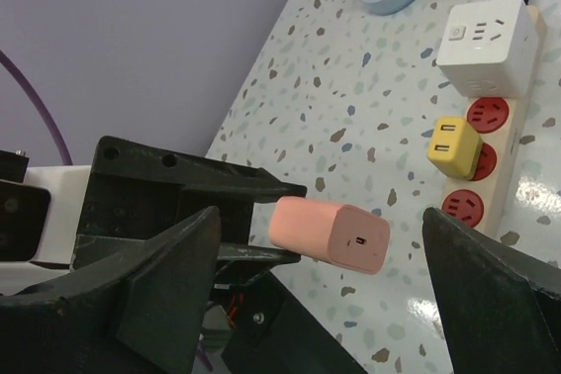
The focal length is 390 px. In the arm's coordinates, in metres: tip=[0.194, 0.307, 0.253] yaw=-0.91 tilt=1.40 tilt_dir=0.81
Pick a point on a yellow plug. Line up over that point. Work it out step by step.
Yellow plug: pixel (453, 150)
Spot straight below the gripper: (370, 237)
Error right in the image ≈ -0.003 m
Error up in the image ≈ 0.100 m
Image right, in the arm's axes = (cos(yaw), sin(yaw)) = (cos(-0.91), sin(-0.91)) = (0.614, -0.790)
Image up, in the arm's axes = (-sin(yaw), cos(yaw)) = (0.790, 0.614)
Move = error right × image right + error up × image up = -0.003 × (0.614, -0.790) + 0.100 × (0.790, 0.614) = (0.077, 0.064) m
Target = tip + move = (0.194, 0.307) + (0.077, 0.064) = (0.271, 0.371) m
Distance to move = √(0.077² + 0.064²) = 0.100 m
Already lined up (within 0.02 m)? 0.100 ≥ 0.02, so no
